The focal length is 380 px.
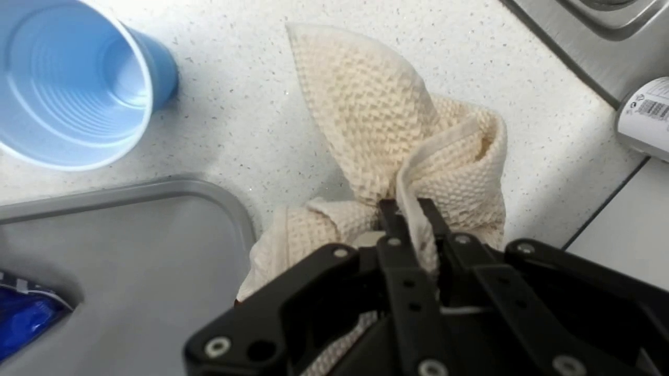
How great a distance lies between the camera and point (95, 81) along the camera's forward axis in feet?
0.932

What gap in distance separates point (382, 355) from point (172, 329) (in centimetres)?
36.7

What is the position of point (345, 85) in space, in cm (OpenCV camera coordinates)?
(0.4, -4.4, 16.4)

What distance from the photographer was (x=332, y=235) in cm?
15.0

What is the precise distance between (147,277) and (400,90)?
314mm

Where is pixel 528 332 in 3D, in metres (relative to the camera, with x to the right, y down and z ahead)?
(0.040, 0.030, 0.080)

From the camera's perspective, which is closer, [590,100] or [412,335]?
[412,335]

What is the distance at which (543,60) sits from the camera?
1.132 feet

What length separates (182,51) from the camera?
0.987 ft

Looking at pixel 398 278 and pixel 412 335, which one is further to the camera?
pixel 398 278

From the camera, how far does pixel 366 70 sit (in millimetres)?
162

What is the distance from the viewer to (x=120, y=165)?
12.76 inches

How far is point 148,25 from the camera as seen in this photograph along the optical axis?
0.291m

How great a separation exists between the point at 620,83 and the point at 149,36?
0.414 meters

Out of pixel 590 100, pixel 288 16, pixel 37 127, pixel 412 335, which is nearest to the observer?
pixel 412 335

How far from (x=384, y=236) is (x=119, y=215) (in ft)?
0.953

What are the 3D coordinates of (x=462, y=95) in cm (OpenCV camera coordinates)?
(11.3, -8.4, 34.6)

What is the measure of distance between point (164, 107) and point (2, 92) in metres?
0.113

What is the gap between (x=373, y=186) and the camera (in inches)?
6.32

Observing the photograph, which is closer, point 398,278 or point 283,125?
point 398,278

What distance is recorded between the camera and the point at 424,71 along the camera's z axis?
33.3cm

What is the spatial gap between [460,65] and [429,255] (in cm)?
25.6

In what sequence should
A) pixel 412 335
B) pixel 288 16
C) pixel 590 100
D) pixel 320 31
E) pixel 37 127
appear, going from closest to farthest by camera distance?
pixel 412 335 → pixel 320 31 → pixel 37 127 → pixel 288 16 → pixel 590 100
